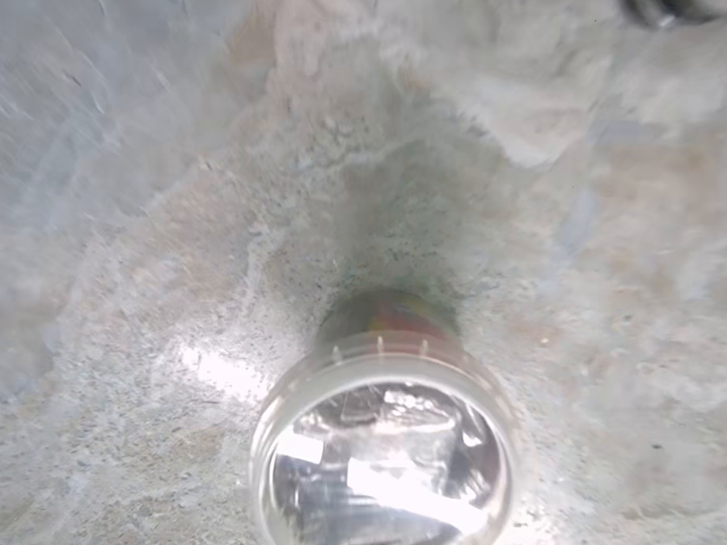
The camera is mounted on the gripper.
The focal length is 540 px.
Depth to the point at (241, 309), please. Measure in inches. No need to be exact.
8 in
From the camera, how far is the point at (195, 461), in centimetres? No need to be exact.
21 cm
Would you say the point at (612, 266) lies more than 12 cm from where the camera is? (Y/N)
Y
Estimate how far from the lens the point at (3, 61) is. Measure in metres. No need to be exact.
0.17 m
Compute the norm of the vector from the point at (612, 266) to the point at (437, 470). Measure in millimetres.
94 mm
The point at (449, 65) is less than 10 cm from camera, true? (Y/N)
N
